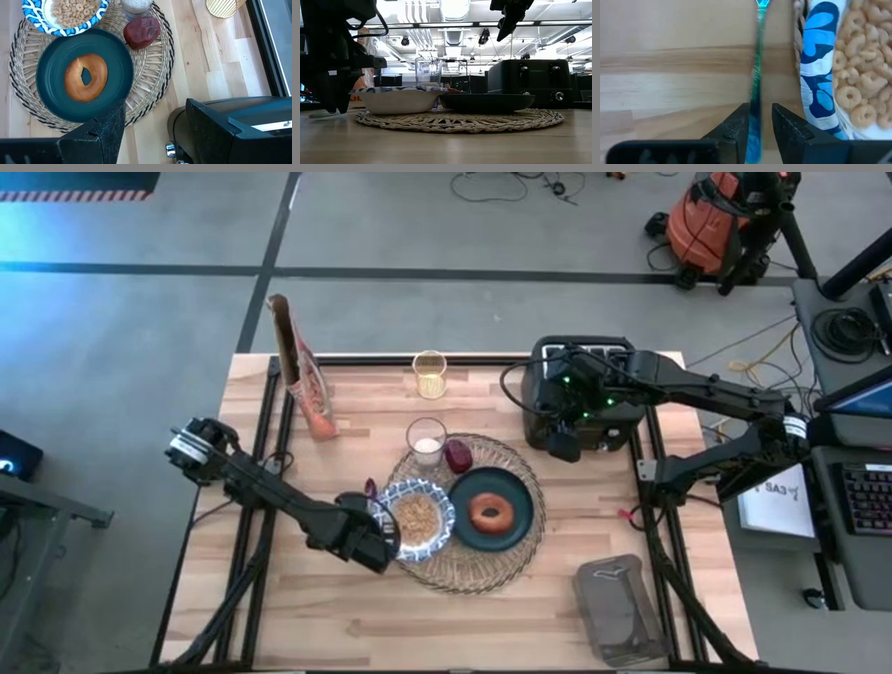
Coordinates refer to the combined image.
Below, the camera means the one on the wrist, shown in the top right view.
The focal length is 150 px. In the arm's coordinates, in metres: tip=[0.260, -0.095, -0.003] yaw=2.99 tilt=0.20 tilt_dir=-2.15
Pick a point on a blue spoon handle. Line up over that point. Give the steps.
Blue spoon handle: pixel (755, 86)
Spot straight below the gripper: (759, 105)
Gap right in the picture ≈ -0.002 m
Gap up in the picture ≈ 0.016 m
Picture right, in the arm's axes = (cos(yaw), sin(yaw)) = (cos(2.99), sin(2.99)) = (-0.989, 0.151)
Picture up, in the arm's axes = (-sin(yaw), cos(yaw)) = (-0.151, -0.989)
Move = gap right × picture right + gap up × picture up = -0.002 × (-0.989, 0.151) + 0.016 × (-0.151, -0.989) = (0.000, -0.016) m
Target = tip + move = (0.260, -0.095) + (0.000, -0.016) = (0.260, -0.111) m
Length of the move = √(0.000² + (-0.016)²) = 0.016 m
Lined up already (within 0.02 m)? 0.016 < 0.02, so yes
